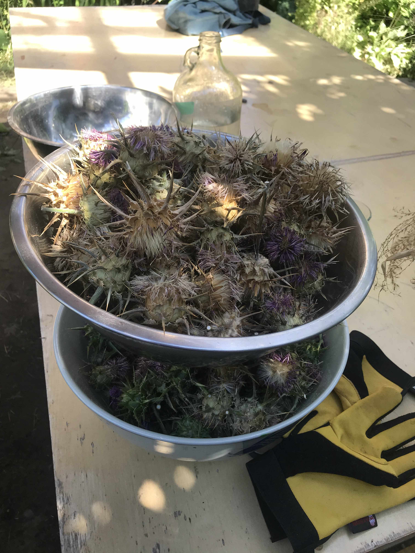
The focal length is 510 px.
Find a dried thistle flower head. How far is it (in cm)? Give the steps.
Pixel: (164, 295)
Endpoints: (131, 286), (188, 298)
Size in pixels = sqrt((188 - 131)^2 + (298 - 286)^2) = 58 px
True size: about 5.7 cm
Distance = focal length * true size / size in pixels = 510 * 5.7 / 58 = 50.1 cm
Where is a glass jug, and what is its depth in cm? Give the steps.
Pixel: (208, 89)
Endpoints: (200, 33), (214, 129)
Size in pixels = sqrt((214 - 200)^2 + (129 - 33)^2) = 97 px
True size: about 22.4 cm
Distance = focal length * true size / size in pixels = 510 * 22.4 / 97 = 117.8 cm
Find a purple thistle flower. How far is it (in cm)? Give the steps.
Pixel: (150, 140)
Endpoints: (127, 134), (169, 146)
Size in pixels = sqrt((169 - 127)^2 + (146 - 134)^2) = 44 px
True size: about 4.9 cm
Distance = focal length * true size / size in pixels = 510 * 4.9 / 44 = 56.8 cm
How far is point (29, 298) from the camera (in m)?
1.57
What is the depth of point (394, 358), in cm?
83.4
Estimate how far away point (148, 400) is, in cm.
55.6
